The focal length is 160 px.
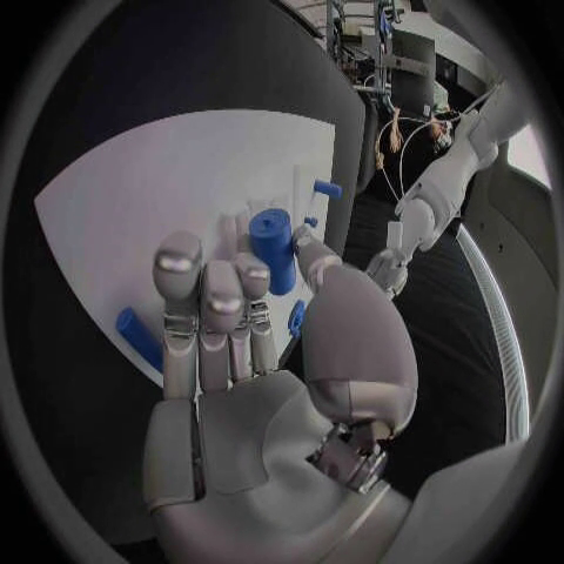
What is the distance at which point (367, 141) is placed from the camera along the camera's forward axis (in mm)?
1004

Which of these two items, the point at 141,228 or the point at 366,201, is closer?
the point at 141,228

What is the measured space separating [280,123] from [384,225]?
80.49 inches

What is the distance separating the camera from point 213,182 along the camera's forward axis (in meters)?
0.109

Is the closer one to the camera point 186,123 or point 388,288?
point 186,123

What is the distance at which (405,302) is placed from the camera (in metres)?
0.954

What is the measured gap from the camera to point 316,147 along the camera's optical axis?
8.63 inches

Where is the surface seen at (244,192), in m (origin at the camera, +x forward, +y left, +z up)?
(0.139, 0.032, 0.066)

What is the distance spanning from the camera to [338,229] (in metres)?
0.512

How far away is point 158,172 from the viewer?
0.073m

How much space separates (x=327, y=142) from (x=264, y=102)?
0.582 ft

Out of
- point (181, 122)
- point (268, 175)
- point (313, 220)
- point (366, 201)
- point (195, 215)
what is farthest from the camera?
point (366, 201)

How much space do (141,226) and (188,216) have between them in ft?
0.115

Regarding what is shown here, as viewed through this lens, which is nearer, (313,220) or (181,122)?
(181,122)

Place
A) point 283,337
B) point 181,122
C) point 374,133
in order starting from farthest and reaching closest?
point 374,133 > point 283,337 > point 181,122

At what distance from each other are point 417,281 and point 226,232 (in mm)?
1563

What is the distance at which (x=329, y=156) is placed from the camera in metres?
0.269

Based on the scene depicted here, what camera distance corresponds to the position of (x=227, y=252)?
144 mm

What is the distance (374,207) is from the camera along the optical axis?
1985mm

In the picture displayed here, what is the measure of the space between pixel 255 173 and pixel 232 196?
0.033 metres

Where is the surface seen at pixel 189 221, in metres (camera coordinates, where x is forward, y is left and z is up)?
(0.104, 0.067, 0.035)

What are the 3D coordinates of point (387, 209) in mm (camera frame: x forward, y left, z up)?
(1947, -1600, 836)
